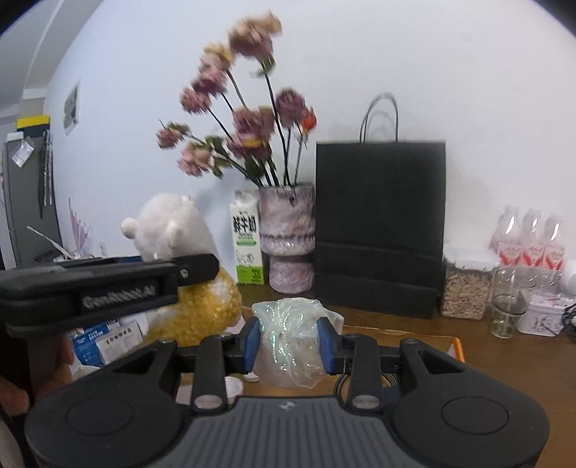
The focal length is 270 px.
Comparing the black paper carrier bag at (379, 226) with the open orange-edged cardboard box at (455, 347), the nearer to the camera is the open orange-edged cardboard box.
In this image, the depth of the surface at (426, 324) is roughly 44.6cm.
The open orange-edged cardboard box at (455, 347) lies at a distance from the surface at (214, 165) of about 54.6cm.
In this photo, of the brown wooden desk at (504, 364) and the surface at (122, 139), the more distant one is the surface at (122, 139).
